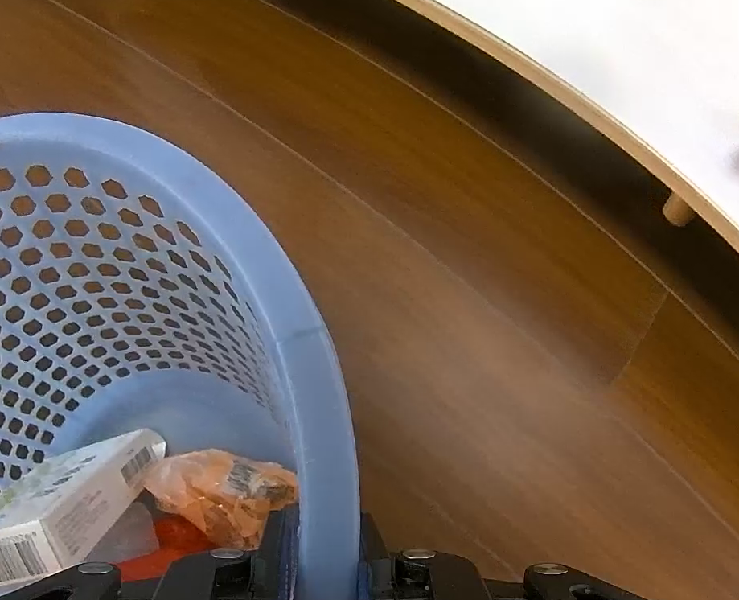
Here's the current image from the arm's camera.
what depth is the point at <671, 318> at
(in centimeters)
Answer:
About 47.0 cm
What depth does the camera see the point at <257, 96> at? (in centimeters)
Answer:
About 50.8 cm
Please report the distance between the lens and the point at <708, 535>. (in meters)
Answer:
About 0.385 m
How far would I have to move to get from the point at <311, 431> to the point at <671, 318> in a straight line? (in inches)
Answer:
About 17.8 in
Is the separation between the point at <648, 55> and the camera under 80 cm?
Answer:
Yes
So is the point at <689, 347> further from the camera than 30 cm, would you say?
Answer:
Yes
